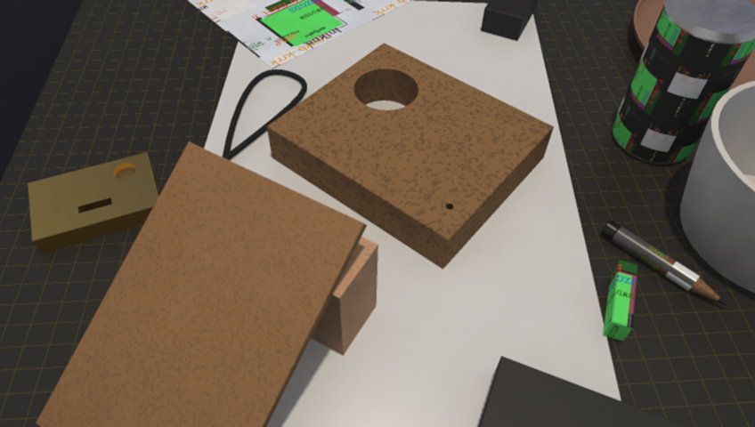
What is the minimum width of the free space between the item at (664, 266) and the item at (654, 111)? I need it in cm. 8.0cm
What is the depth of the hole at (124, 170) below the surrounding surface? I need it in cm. 0.5cm
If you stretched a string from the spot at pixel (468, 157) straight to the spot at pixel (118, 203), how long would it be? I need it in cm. 25.5cm
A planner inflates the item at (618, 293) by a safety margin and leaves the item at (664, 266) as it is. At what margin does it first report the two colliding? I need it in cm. 1.8cm
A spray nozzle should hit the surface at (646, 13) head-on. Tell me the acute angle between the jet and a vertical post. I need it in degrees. 28°
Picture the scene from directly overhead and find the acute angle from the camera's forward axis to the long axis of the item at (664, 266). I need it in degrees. 46°
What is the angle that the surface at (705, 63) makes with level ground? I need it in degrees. 90°
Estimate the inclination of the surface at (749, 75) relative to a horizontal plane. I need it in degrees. 0°
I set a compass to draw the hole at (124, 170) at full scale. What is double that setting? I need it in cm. 1.6cm
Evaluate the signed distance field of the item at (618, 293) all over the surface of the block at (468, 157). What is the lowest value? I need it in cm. 9.2cm
